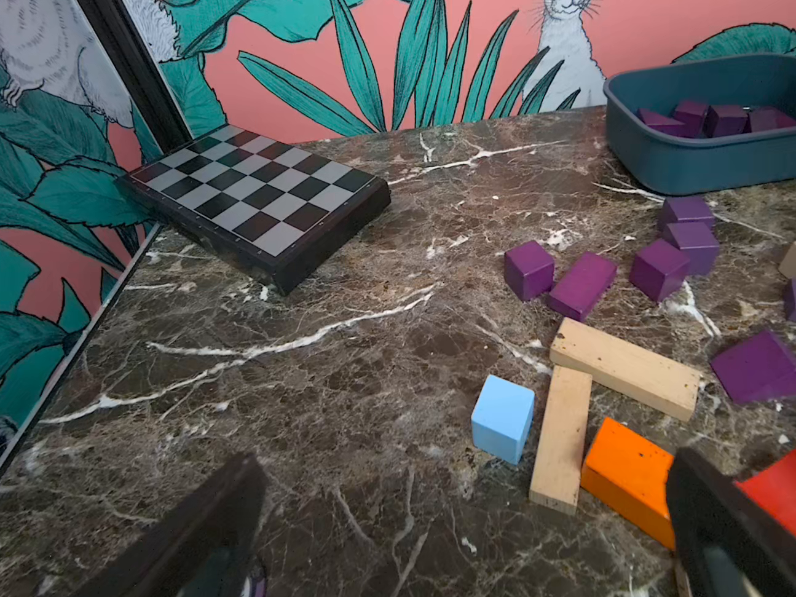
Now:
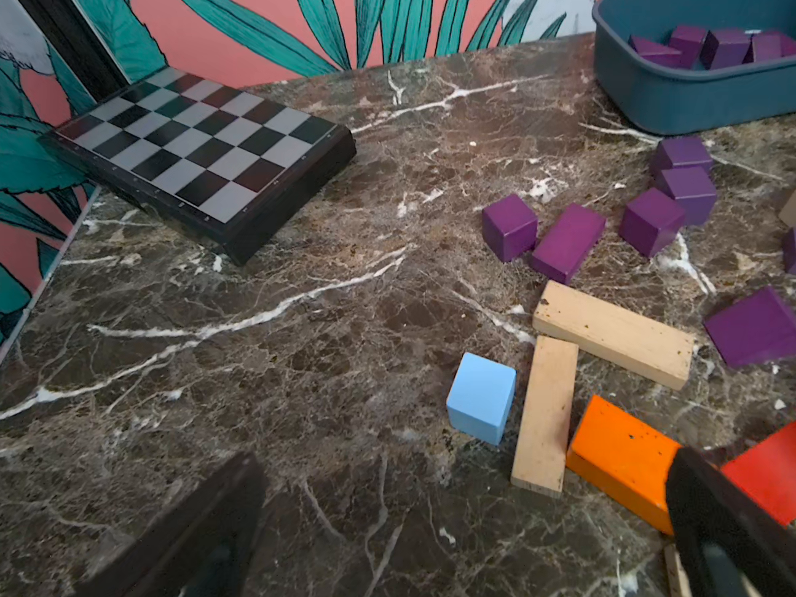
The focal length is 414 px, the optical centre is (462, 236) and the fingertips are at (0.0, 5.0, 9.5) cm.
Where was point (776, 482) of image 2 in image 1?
[780, 508]
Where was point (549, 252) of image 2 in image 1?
[565, 293]
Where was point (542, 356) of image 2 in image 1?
[558, 383]
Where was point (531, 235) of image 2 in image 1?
[548, 278]
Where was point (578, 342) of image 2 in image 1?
[592, 373]
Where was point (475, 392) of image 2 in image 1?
[496, 406]
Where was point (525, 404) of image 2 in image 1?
[543, 427]
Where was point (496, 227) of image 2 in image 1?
[517, 267]
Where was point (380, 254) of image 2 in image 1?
[410, 291]
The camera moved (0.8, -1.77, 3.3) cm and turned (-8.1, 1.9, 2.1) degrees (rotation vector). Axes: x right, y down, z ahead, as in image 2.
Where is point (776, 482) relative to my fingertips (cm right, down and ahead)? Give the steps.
Match in image 1: (780, 508)
Lens distortion: small
With the camera's turn undone = (780, 508) rotated by (8.1, -1.9, -2.1) degrees = (744, 416)
Disparity in y = 416 - 482 = -66 px
Pixels from centre = 416 - 236 = 180 px
Depth = (focal length * move down - pixels from centre * move ahead) / disparity = (414 * (-1.77) - 180 * 3.3) / (-66) = (-732.78 - 594) / (-66) = -1326.78 / (-66) = 20.1 cm
Right of the camera ≈ 15.3 cm
Down from the camera ≈ 11.2 cm
From the fingertips = (right, down, depth) - fingertips = (15.3, 11.2, 20.1) - (0.0, 5.0, 9.5) = (15.3, 6.2, 10.6) cm
If I closed now, would that point be between the fingertips? no
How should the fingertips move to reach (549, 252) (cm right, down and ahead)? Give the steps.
Match in image 1: (565, 293)
Lens distortion: small, but non-square pixels can throw off triangulation
Estimated depth ≈ 28.4 cm
Right of the camera = (x - centre x) * depth / focal length = (549 - 462) * 28.4 / 414 = 6.0 cm
Down from the camera = (y - centre y) * depth / focal length = (252 - 236) * 28.4 / 414 = 1.1 cm
From the fingertips = (right, down, depth) - fingertips = (6.0, 1.1, 28.4) - (0.0, 5.0, 9.5) = (6.0, -3.9, 18.9) cm
If I closed now, would that point be between the fingertips? no
